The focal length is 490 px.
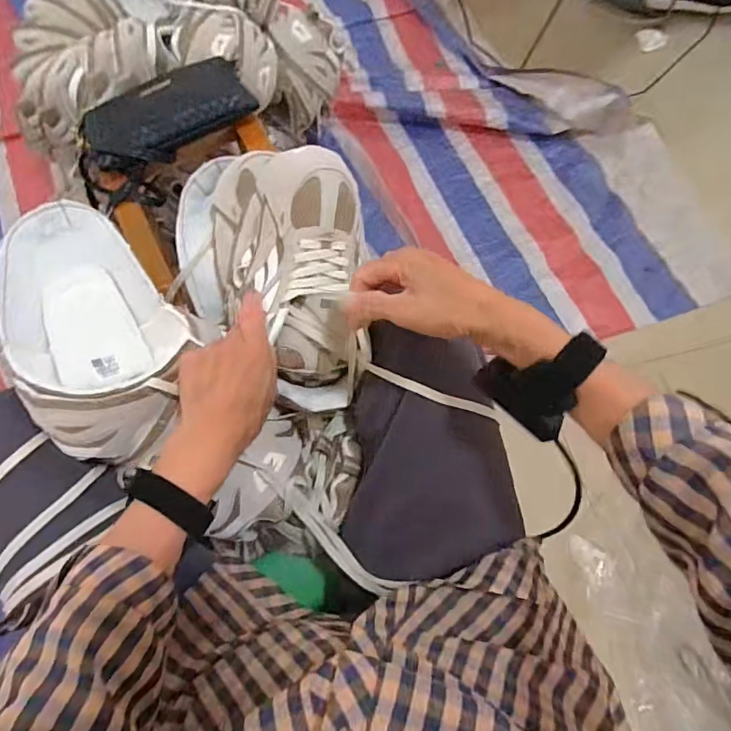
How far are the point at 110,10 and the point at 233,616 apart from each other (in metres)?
0.865

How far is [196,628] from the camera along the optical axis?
41.5 centimetres

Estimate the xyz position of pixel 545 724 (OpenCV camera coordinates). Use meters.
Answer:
(0.115, 0.232, 0.336)

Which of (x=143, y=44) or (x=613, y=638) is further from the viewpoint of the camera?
(x=613, y=638)

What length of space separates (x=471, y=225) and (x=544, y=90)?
0.331 m

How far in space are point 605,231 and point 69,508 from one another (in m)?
0.971

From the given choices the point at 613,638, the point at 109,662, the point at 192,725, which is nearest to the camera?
the point at 109,662

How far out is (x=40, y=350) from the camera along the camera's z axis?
0.425 m

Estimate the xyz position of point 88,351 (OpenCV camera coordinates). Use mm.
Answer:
(-271, -14, 458)

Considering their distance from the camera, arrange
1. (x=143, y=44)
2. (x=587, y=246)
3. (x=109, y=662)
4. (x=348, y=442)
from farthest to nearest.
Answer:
1. (x=587, y=246)
2. (x=143, y=44)
3. (x=348, y=442)
4. (x=109, y=662)

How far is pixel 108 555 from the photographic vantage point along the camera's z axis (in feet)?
1.004

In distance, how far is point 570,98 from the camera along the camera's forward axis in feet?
3.063

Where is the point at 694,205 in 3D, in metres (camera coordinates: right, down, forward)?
(0.599, -0.295, 0.916)

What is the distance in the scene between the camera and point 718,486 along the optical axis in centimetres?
25.9

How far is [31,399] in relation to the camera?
1.229 feet

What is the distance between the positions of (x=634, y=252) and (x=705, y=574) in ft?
2.636

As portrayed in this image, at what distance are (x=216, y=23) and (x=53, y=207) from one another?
1.337 feet

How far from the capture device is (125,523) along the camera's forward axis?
12.73 inches

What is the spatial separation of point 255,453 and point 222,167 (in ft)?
1.037

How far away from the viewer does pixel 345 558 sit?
1.480 ft

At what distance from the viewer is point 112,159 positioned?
572 mm

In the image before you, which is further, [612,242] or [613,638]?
[612,242]

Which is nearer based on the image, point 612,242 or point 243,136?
point 243,136
